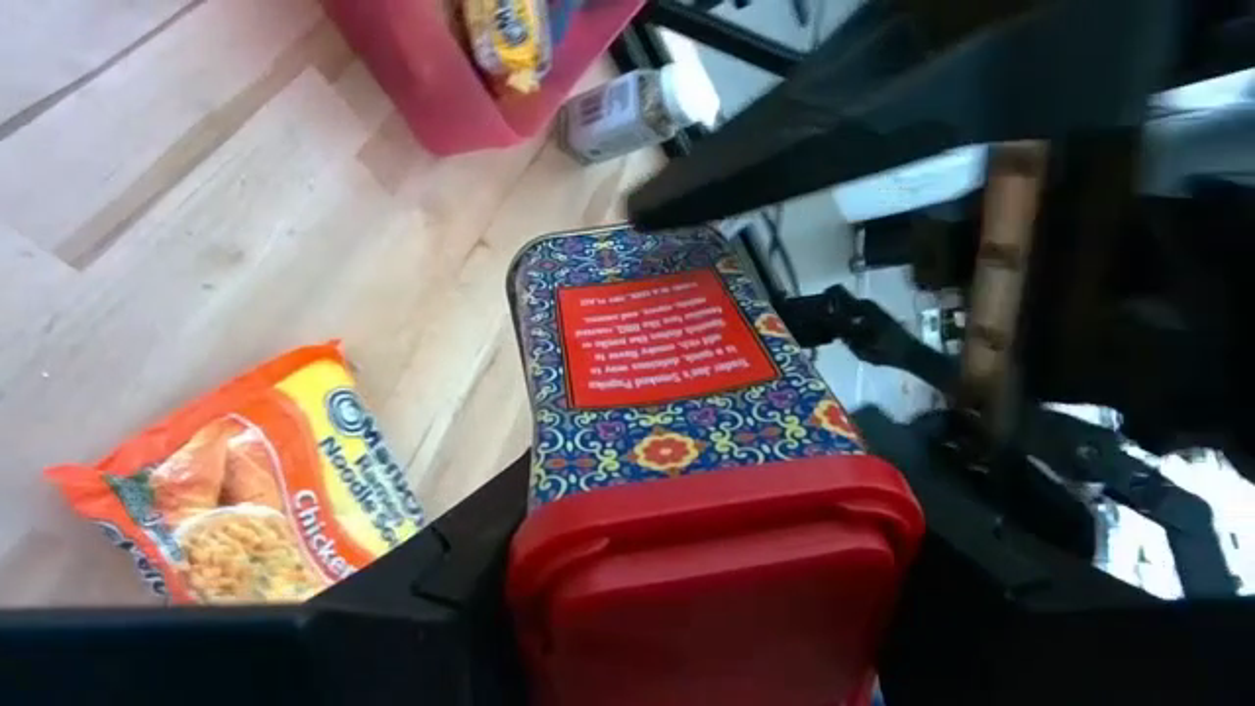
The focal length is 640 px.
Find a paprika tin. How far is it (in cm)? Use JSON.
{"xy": [675, 373], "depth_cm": 8.7}
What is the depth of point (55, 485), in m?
0.22
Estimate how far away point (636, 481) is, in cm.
7.0
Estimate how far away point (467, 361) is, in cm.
39.0
